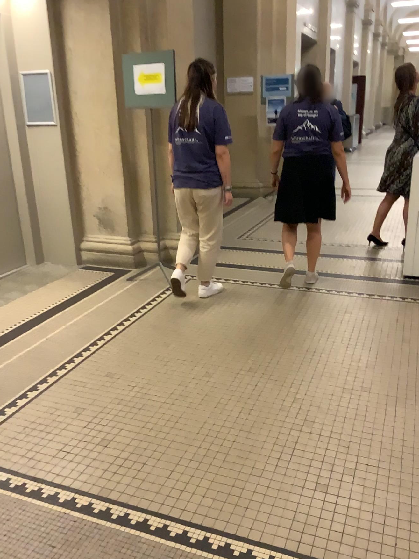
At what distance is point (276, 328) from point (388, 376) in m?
0.86

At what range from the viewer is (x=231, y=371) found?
2.91 metres

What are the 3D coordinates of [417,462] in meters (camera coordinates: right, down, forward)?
(0.86, 0.76, 2.12)

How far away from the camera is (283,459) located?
216 cm

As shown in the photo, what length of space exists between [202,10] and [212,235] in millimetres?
2568

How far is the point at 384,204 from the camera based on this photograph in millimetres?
4770

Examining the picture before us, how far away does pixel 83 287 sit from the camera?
4.29 metres

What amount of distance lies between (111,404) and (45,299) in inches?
68.6

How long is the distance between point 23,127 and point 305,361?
3.32m

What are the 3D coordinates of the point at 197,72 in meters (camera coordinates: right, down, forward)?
(-0.08, -1.41, 3.46)

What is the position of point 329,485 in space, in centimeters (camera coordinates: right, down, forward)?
(47, 81, 200)

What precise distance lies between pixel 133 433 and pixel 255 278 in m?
2.28

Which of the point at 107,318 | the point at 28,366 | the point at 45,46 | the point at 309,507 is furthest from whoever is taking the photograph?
the point at 45,46

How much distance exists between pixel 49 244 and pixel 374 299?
121 inches

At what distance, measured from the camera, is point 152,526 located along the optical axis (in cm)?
185

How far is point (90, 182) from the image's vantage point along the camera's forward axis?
4.75 metres

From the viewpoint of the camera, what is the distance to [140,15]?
4267 millimetres

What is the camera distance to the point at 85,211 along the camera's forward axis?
4.85 meters

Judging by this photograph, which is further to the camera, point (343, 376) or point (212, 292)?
point (212, 292)

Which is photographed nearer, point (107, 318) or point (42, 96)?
point (107, 318)

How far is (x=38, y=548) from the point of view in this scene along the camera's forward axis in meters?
1.78

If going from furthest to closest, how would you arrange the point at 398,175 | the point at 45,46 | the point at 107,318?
1. the point at 398,175
2. the point at 45,46
3. the point at 107,318

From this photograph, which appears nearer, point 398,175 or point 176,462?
point 176,462
